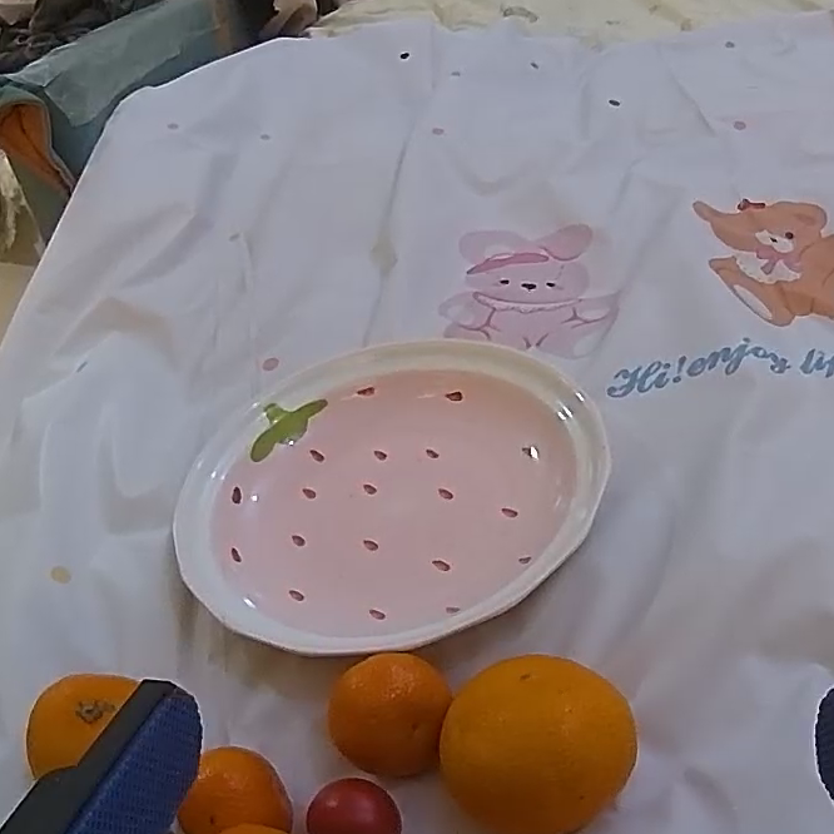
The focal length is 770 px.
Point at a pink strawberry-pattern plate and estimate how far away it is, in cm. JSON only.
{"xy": [402, 492], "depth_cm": 36.3}
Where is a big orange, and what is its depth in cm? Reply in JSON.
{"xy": [535, 735], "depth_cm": 22.1}
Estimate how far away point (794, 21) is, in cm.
76.1
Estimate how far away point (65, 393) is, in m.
0.422
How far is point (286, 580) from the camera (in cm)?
32.8
